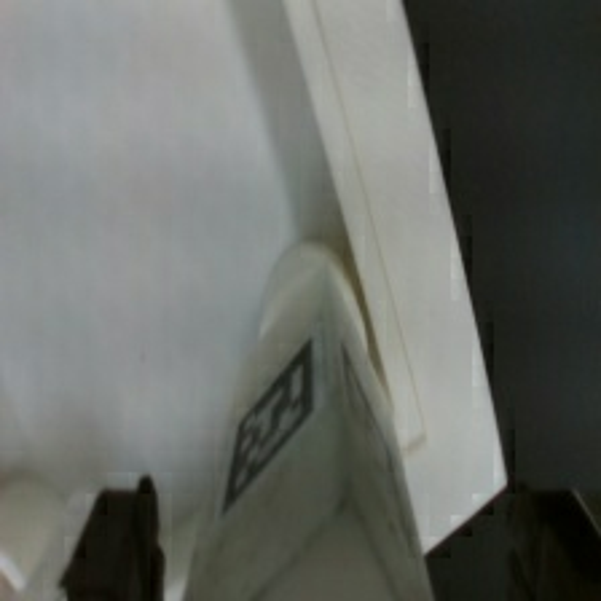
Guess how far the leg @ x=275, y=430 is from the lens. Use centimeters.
8 cm
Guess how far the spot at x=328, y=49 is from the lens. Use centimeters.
11 cm
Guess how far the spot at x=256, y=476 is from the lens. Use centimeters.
7 cm
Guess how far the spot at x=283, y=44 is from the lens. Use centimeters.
14 cm
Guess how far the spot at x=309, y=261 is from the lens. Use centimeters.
14 cm
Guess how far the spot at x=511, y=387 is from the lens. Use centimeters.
16 cm
